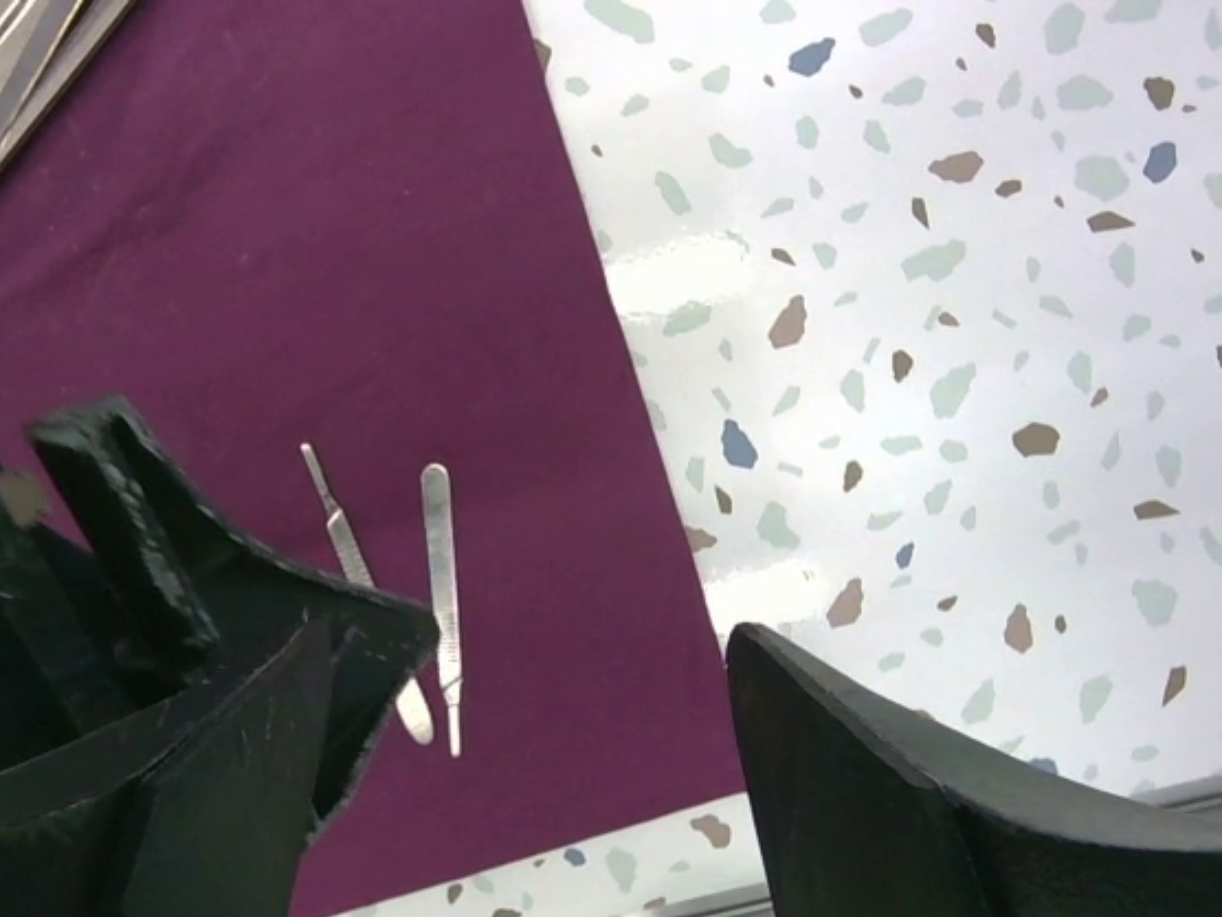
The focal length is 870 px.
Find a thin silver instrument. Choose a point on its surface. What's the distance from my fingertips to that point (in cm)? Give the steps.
Where the fingertips would meet: pixel (527, 645), depth ≈ 14.9 cm
Thin silver instrument: pixel (434, 478), depth ≈ 35.8 cm
Ahead = object depth - fingertip depth = 35.8 - 14.9 = 20.9 cm
Right of the fingertips ≈ -4.1 cm
Down from the fingertips ≈ -4.4 cm
Distance = sqrt(ahead^2 + right^2 + down^2) = sqrt(20.9^2 + (-4.1)^2 + (-4.4)^2) = 21.7 cm
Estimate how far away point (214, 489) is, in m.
0.360
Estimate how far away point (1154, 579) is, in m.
0.364
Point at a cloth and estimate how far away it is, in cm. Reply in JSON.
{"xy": [291, 225], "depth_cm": 34.6}
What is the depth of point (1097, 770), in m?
0.375
